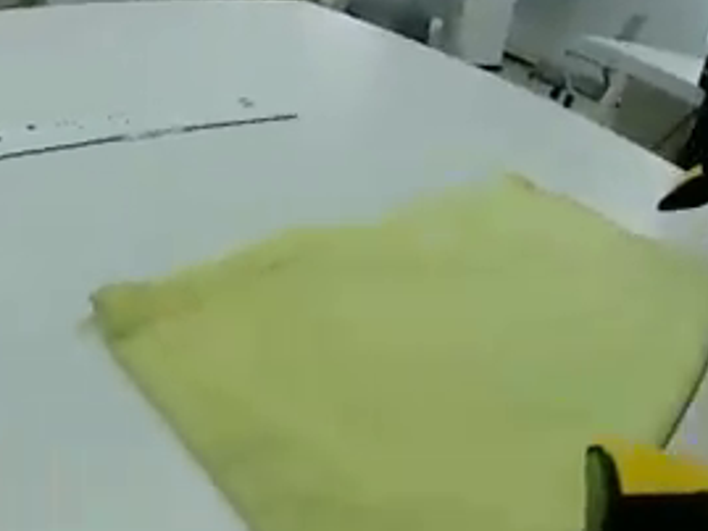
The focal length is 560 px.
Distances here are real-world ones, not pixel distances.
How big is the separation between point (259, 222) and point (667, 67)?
2.234 metres

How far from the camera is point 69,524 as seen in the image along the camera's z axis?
0.151 metres

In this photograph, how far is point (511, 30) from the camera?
5082 millimetres

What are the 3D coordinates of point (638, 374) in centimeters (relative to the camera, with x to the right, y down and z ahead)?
(15.8, 6.2, 27.5)

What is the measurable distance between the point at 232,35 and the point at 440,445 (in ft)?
2.213

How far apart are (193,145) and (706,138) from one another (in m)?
0.841

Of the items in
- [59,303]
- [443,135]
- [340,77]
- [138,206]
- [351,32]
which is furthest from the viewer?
[351,32]

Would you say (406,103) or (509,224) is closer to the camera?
(509,224)

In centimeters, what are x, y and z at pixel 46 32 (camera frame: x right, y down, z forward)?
(-41.0, -31.2, 61.7)

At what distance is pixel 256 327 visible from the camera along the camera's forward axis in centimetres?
24.9

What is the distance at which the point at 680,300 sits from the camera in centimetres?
34.9

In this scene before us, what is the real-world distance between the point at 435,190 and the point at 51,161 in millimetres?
281

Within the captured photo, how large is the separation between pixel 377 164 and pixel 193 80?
0.757 ft

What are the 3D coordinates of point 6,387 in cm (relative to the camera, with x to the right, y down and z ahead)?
(-13.6, 5.2, 18.6)

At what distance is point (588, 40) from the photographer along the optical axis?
2.021 metres

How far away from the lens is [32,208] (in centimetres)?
29.0

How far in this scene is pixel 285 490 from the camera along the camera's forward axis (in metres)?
0.182

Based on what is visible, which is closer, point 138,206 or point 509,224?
point 138,206

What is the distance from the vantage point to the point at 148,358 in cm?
21.8

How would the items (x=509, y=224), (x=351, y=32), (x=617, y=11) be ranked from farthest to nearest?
(x=617, y=11), (x=351, y=32), (x=509, y=224)

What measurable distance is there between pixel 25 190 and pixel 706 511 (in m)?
0.364

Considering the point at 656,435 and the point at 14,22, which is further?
the point at 14,22

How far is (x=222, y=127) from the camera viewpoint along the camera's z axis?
441mm
